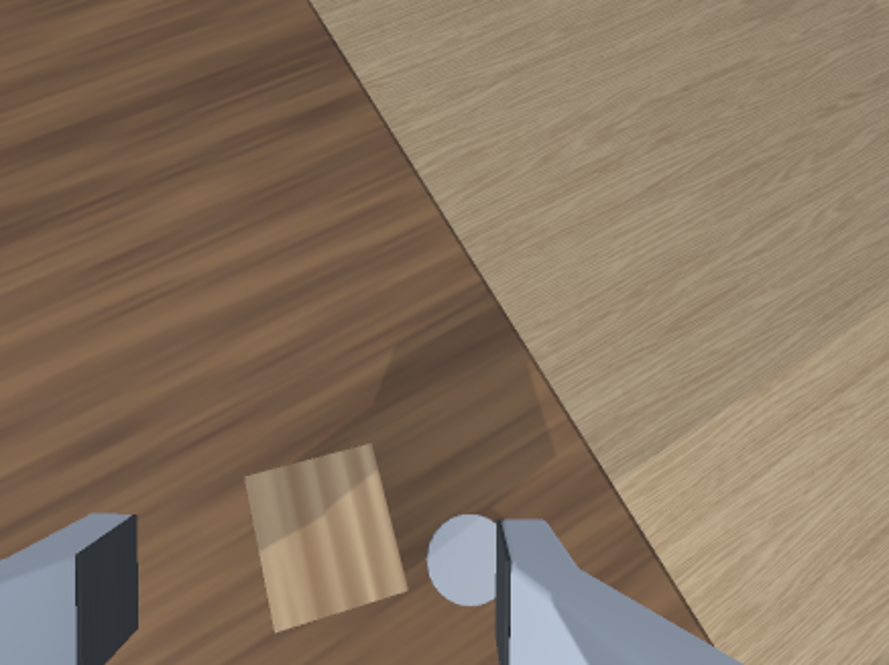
**Question:** Where does the coin sit laterally compared with the fingertips in centimeters?
**Answer:** right: 3.0 cm

**Question:** Horizontal alignment with the surface at 178,546 requires moving which way, left or right?
**Answer:** left

**Question:** How far must the jaws travel forward to reach the level of the coin in centimeters?
**Answer:** ~4.7 cm

**Question:** How far ahead of the fingertips, along the gripper's axis, is the block in centimeters?
**Answer:** ~1.7 cm

